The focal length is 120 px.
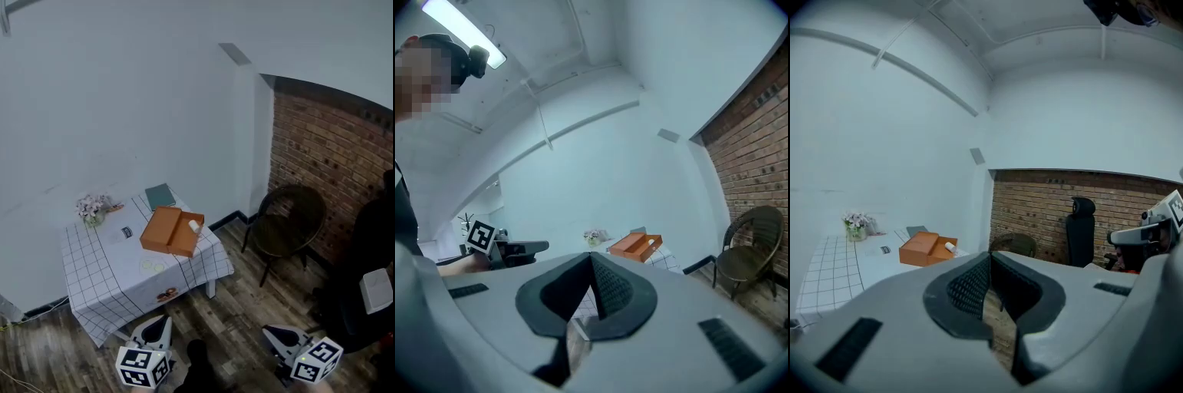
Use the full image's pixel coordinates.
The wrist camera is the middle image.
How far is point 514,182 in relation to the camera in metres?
1.395

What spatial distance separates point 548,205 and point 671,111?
1.709 m

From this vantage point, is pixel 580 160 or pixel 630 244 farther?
pixel 580 160

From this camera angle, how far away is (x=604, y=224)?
1180mm

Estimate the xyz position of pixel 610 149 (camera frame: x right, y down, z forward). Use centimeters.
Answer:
(20.6, -51.4, 120.1)

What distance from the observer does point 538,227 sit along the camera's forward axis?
4.294 feet

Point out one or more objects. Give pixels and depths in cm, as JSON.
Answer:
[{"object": "box", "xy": [635, 247], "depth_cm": 68.4}]

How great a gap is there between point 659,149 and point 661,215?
2.283ft

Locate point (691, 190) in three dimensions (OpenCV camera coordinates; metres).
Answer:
(1.065, -0.060, 1.024)

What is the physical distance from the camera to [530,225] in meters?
1.331

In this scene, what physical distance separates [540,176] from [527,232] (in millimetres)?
727

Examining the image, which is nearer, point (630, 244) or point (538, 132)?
point (630, 244)

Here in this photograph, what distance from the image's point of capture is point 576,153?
1260 mm

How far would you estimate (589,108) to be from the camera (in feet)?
3.947

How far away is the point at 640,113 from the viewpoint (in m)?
1.154

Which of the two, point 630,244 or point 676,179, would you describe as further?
point 676,179

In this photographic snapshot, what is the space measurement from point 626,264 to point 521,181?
63.85 inches

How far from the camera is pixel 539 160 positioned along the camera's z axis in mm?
1335
